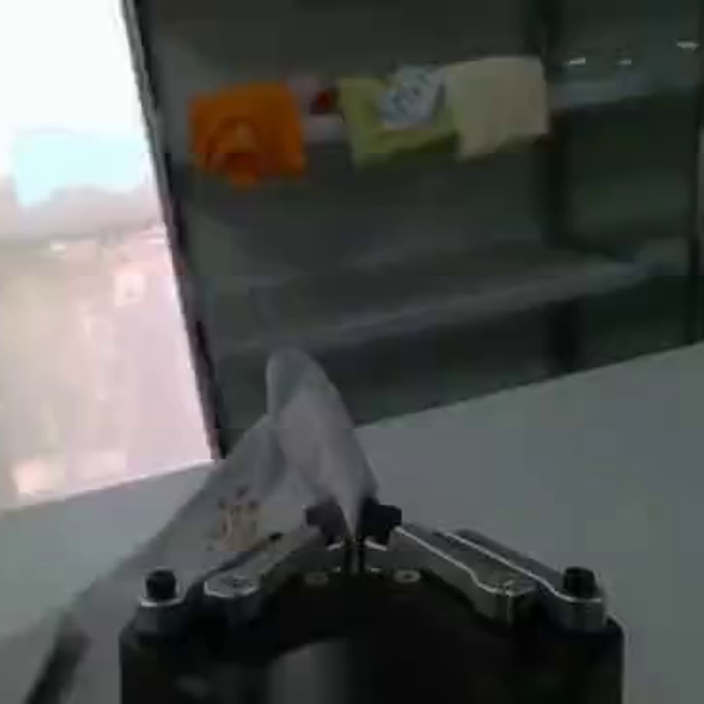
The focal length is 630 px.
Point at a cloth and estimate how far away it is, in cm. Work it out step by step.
Location: (498, 85)
Opposite edges: (489, 58), (506, 145)
Size in pixels = sqrt((506 - 489)**2 + (145 - 58)**2) = 89 px
Physical size ~ 15.1 cm
Distance from the camera = focal length * physical size / size in pixels = 630 * 15.1 / 89 = 106.9 cm
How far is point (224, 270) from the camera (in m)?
1.453
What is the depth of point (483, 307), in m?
1.205
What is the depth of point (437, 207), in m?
1.531
